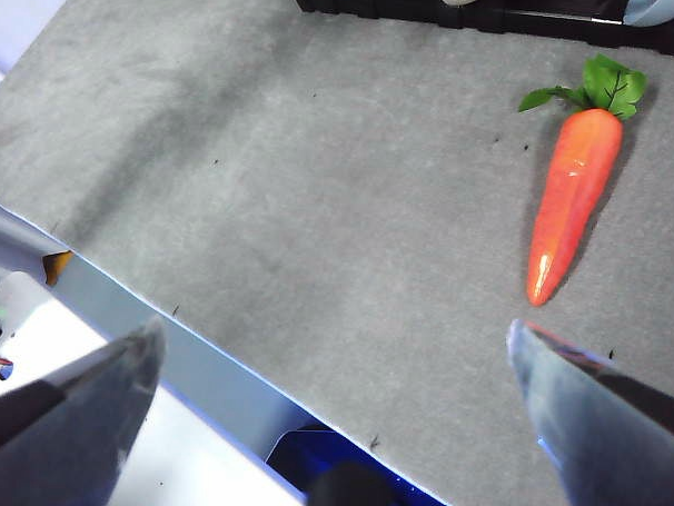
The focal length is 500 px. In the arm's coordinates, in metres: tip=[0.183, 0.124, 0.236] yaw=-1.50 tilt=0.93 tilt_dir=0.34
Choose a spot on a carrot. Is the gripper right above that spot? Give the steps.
Carrot: pixel (572, 211)
Where the gripper would land: (457, 446)
Gap right in the picture ≈ 0.095 m
Gap up in the picture ≈ 0.137 m
Picture right, in the arm's axes = (cos(yaw), sin(yaw)) = (cos(-1.50), sin(-1.50)) = (0.071, -0.997)
Picture up, in the arm's axes = (-sin(yaw), cos(yaw)) = (0.997, 0.071)
Move = gap right × picture right + gap up × picture up = 0.095 × (0.071, -0.997) + 0.137 × (0.997, 0.071) = (0.143, -0.085) m
Goal = tip + move = (0.183, 0.124) + (0.143, -0.085) = (0.326, 0.039) m
Distance to move = √(0.143² + (-0.085)²) = 0.166 m
Lined up (within 0.02 m)? 0.166 ≥ 0.02, so no
